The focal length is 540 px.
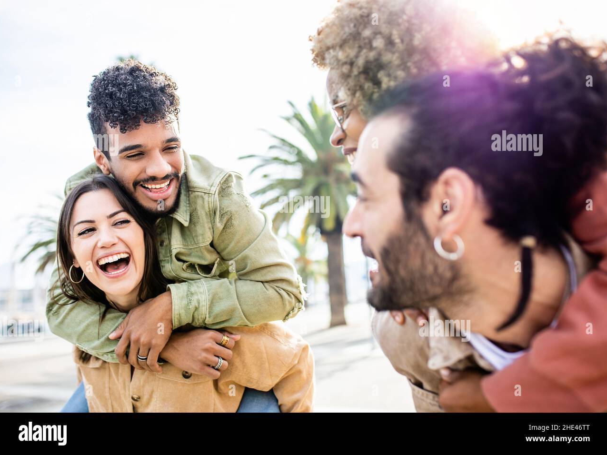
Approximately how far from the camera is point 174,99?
258cm

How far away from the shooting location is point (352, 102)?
6.71 feet

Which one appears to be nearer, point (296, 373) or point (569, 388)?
point (569, 388)

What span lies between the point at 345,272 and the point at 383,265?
18.5 metres

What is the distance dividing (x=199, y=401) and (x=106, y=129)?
1.33 metres

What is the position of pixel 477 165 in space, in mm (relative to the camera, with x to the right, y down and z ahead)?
(540, -191, 1672)

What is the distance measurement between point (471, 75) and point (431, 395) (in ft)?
4.06

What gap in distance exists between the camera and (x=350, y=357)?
47.2ft

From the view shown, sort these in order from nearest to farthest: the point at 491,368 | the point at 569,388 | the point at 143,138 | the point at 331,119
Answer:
the point at 569,388 → the point at 491,368 → the point at 143,138 → the point at 331,119

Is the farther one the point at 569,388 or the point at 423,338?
the point at 423,338

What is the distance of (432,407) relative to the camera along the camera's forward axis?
7.05ft

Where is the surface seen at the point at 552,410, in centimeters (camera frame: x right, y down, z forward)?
(76, 56, 164)

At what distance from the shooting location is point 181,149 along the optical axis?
262cm

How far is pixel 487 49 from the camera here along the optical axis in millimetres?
1859

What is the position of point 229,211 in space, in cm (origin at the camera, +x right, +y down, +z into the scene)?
(-35, -7, 251)

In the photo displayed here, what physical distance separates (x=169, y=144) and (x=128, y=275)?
631 mm

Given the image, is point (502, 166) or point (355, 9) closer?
point (502, 166)

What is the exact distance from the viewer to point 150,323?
2.37 metres

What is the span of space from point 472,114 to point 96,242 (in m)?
1.68

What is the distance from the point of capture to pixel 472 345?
1.90 meters

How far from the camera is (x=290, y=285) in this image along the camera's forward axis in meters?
2.47

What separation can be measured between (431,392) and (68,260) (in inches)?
69.2

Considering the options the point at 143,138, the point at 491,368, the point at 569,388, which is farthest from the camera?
the point at 143,138
